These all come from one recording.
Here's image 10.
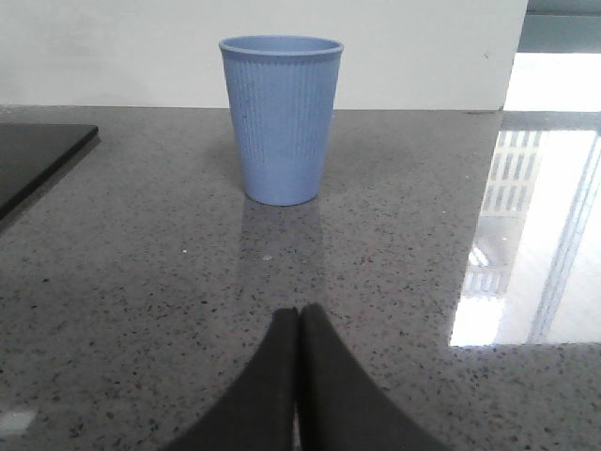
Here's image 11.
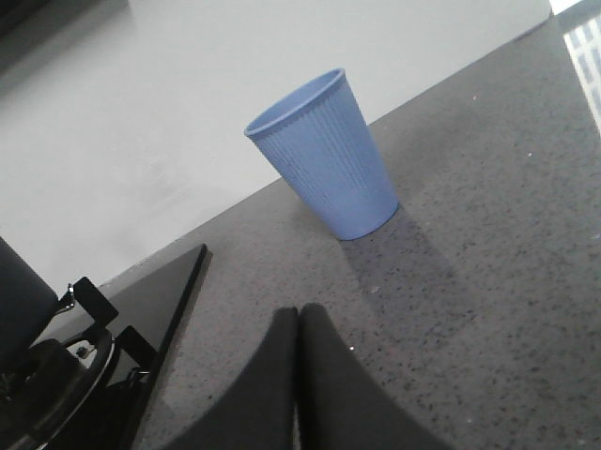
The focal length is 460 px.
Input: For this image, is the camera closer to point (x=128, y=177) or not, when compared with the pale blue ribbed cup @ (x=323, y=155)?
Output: No.
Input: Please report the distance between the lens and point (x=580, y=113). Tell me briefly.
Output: Point (x=580, y=113) sits about 31.6 cm away.
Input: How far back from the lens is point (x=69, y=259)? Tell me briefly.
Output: Roughly 63.2 cm from the viewpoint.
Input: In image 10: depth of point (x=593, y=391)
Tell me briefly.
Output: 19.3 cm or so.
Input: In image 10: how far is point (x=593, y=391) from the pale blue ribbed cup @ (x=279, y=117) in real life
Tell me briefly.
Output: ~21.4 cm
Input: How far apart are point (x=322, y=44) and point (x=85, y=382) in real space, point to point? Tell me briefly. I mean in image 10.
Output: They're about 25.2 cm apart.
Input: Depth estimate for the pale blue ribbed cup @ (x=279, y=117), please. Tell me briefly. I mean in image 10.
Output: 29.1 cm, roughly.
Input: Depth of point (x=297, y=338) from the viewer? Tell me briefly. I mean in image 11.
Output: Estimated at 9.3 cm.
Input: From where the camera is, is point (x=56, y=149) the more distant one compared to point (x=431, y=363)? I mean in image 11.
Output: Yes.
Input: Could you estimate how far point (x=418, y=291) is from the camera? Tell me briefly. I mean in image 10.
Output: I'd estimate 24.8 cm.
